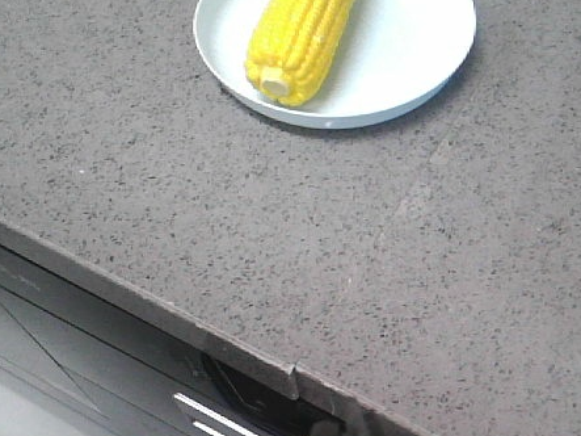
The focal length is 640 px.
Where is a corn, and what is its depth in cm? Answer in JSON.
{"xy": [294, 42], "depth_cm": 37.8}
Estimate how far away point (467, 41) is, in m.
0.414
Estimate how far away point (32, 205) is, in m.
0.375
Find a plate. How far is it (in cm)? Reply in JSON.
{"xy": [404, 42], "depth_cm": 44.1}
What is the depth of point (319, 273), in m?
0.350
